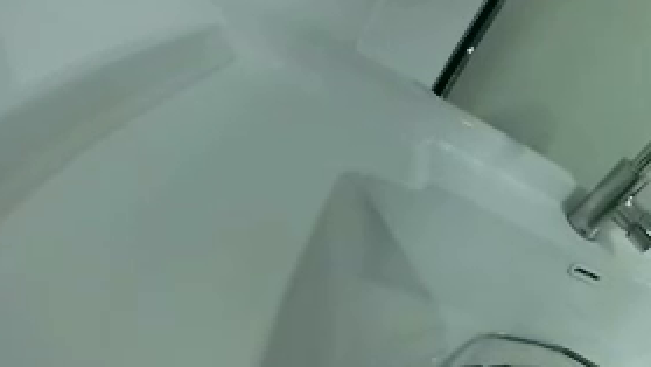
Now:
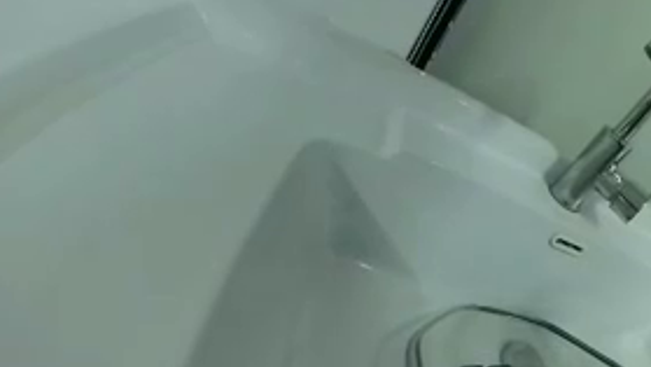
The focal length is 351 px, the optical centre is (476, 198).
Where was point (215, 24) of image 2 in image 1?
[243, 50]
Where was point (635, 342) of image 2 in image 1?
[647, 365]
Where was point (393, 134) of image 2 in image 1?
[420, 165]
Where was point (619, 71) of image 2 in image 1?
[633, 99]
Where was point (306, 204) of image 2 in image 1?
[339, 236]
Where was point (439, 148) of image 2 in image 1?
[465, 179]
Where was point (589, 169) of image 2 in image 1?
[606, 199]
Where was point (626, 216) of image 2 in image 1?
[642, 246]
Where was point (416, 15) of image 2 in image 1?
[443, 47]
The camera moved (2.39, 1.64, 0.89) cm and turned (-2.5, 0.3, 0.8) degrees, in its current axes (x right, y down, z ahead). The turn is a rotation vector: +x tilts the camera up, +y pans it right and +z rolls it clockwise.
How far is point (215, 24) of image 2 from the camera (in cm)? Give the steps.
In image 1: (243, 50)
Lens distortion: too large to triangulate
Depth by eye ≈ 29.4 cm
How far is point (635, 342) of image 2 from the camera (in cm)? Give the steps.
In image 1: (647, 365)
Lens distortion: too large to triangulate
Depth by eye ≈ 51.9 cm
